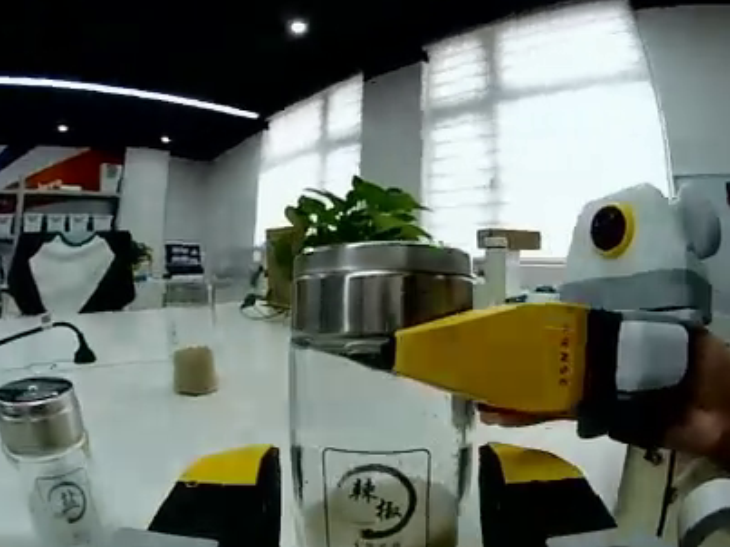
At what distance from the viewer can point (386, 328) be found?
84mm

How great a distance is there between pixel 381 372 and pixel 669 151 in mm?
2362

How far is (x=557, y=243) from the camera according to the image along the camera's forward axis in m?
2.12

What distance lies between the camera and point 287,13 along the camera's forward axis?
8.636ft

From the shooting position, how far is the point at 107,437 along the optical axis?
24.4 centimetres

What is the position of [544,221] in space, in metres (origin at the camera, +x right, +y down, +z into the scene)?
(1.112, -0.327, 2.176)

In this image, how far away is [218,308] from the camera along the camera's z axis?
111.6 centimetres

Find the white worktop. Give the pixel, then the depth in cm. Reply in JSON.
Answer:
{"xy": [138, 412], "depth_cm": 30.9}

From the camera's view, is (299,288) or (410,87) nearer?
(299,288)

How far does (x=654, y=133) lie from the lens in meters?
1.64

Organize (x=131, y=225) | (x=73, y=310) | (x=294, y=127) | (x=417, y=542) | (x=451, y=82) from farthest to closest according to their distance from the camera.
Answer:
(x=131, y=225), (x=294, y=127), (x=451, y=82), (x=73, y=310), (x=417, y=542)

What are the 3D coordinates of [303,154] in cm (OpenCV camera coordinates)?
(-64.6, -123.1, 379.8)

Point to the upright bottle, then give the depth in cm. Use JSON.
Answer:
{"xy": [381, 412], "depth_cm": 8.2}

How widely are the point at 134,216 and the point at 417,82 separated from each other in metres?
3.96

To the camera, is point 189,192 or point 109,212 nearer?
point 109,212

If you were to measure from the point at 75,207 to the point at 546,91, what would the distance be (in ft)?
17.00

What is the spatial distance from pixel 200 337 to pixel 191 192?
5.50m

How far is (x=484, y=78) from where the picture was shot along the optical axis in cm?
240.2

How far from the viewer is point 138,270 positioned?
108.36 inches
